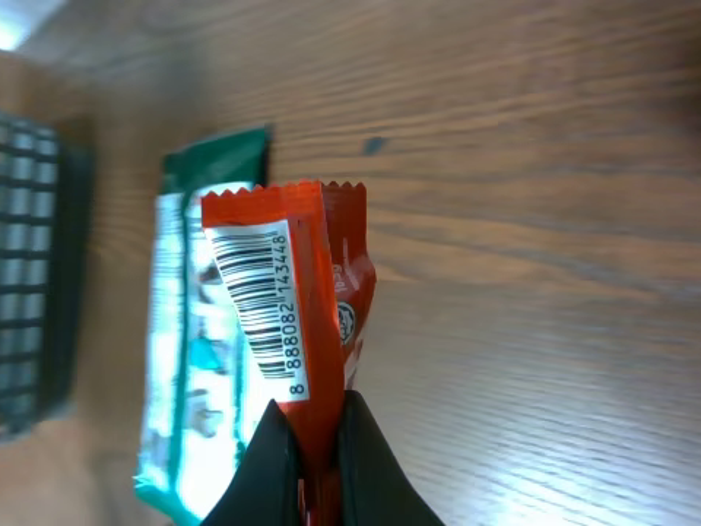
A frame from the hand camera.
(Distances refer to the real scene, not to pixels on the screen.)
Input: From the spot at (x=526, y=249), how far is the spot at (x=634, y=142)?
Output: approx. 0.058 meters
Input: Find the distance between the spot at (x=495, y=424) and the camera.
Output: approx. 0.223 meters
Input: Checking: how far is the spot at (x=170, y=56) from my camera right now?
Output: approx. 0.422 meters
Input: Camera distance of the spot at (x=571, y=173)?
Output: approx. 0.210 meters
